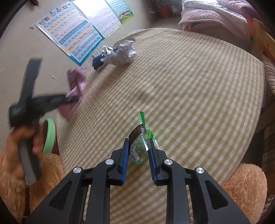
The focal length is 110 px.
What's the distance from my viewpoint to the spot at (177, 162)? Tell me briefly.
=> I'd say 11.5 centimeters.
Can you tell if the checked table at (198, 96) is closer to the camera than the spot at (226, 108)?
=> no
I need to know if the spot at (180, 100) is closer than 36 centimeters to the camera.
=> yes
